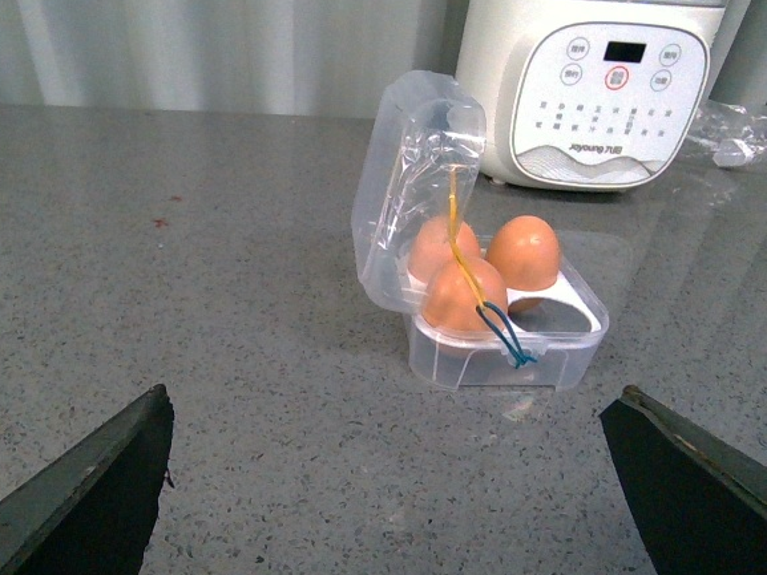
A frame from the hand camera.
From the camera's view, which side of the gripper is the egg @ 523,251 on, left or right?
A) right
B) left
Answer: A
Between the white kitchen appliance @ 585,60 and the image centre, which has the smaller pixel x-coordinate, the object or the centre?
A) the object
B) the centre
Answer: B
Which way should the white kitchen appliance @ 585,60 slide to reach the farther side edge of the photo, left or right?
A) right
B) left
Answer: B
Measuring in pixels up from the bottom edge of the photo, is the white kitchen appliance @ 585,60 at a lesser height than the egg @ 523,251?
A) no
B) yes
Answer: A
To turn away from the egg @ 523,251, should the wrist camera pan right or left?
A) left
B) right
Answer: A
